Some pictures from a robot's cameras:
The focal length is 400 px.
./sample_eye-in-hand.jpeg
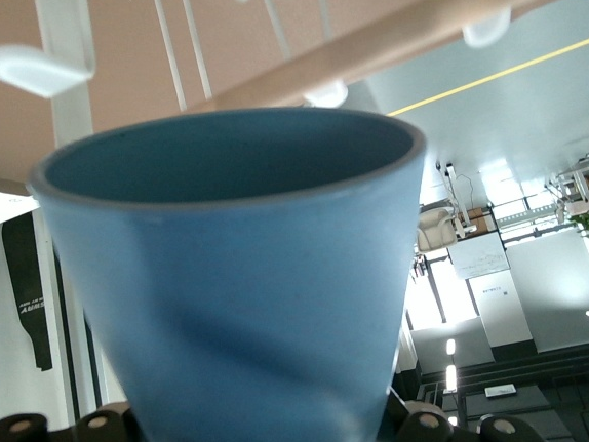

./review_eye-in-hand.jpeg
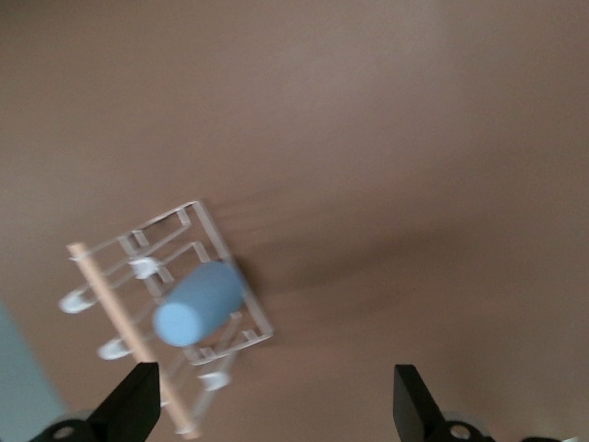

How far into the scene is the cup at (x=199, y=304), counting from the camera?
45.3 cm
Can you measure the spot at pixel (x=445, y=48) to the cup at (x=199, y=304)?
40.9 cm
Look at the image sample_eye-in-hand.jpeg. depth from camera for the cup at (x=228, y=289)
6.6 cm
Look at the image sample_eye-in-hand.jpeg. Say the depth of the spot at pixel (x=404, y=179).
7.1 cm
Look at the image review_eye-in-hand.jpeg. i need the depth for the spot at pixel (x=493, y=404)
55.8 cm
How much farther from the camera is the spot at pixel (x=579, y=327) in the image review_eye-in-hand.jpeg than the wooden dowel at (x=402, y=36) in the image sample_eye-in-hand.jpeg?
38.6 cm
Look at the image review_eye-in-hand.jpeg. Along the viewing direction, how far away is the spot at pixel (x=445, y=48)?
45.5 cm
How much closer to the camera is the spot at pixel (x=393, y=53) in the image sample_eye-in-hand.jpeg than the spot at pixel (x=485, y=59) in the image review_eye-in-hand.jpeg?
32.2 cm
